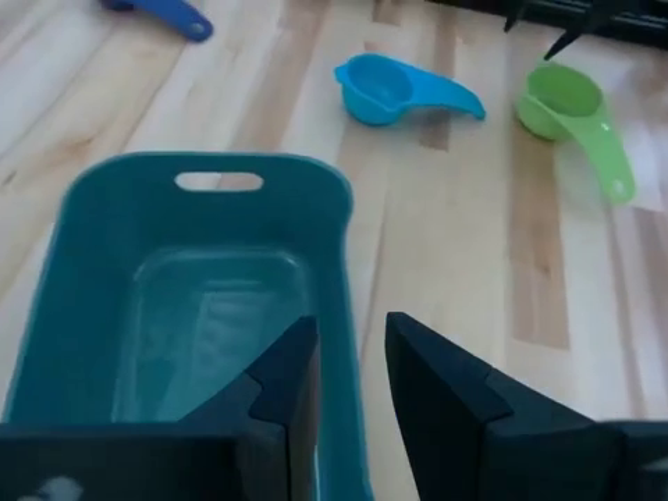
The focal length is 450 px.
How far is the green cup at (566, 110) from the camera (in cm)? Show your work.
True span ≈ 11.1 cm
Opposite edges: (527, 76), (629, 164)
Span in pixels = √((629 - 527)² + (164 - 76)²) = 135 px
Depth = focal length · true span / span in pixels = 450 · 11.1 / 135 = 37.0 cm
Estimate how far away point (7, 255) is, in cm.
29.1
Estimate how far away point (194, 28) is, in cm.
41.6
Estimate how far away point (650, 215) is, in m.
0.368
